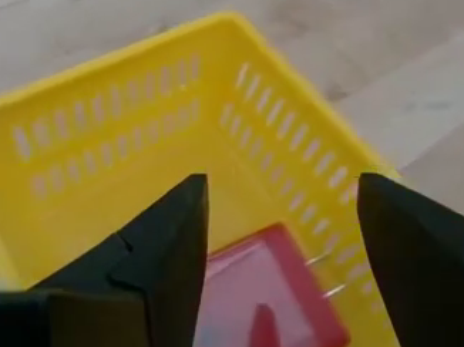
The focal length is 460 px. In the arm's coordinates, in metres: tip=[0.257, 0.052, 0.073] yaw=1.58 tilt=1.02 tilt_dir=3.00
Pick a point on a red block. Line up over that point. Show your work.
Red block: at (264, 302)
Where the gripper would land: (231, 262)
Gap right in the picture ≈ 0.011 m
Gap up in the picture ≈ -0.011 m
Picture right, in the arm's axes = (cos(yaw), sin(yaw)) = (cos(1.58), sin(1.58)) = (-0.009, 1.000)
Picture up, in the arm's axes = (-sin(yaw), cos(yaw)) = (-1.000, -0.009)
Move = gap right × picture right + gap up × picture up = 0.011 × (-0.009, 1.000) + (-0.011) × (-1.000, -0.009) = (0.011, 0.011) m
New position = tip + move = (0.257, 0.052) + (0.011, 0.011) = (0.268, 0.063) m
Length of the move = √(0.011² + 0.011²) = 0.016 m
Lined up before moving (within 0.02 m)? 0.016 < 0.02, so yes
